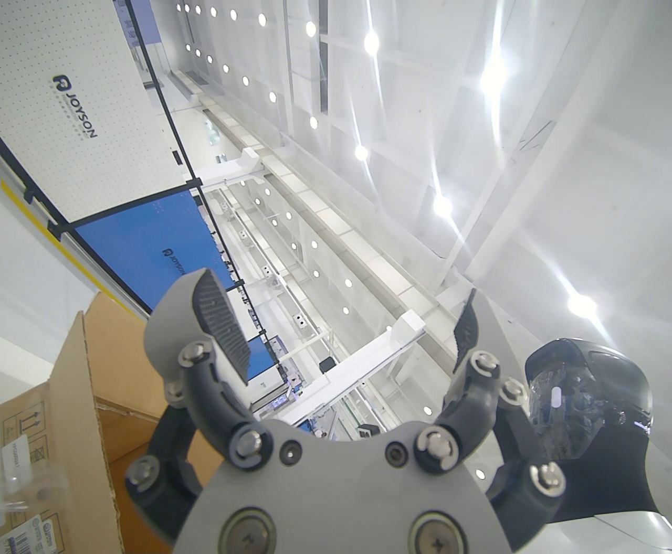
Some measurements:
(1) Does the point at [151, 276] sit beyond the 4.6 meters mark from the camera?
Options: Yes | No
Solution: No
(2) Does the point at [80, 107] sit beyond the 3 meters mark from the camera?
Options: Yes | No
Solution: No
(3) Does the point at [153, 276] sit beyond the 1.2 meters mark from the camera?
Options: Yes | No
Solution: Yes
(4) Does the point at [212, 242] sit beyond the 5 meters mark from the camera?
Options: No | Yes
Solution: No
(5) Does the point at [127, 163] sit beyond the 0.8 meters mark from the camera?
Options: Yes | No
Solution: Yes
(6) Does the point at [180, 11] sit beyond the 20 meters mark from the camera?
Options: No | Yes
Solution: No
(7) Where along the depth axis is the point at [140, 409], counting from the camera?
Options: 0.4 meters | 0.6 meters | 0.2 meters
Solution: 0.4 meters
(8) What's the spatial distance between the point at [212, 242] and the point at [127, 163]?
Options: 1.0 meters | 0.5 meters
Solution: 1.0 meters
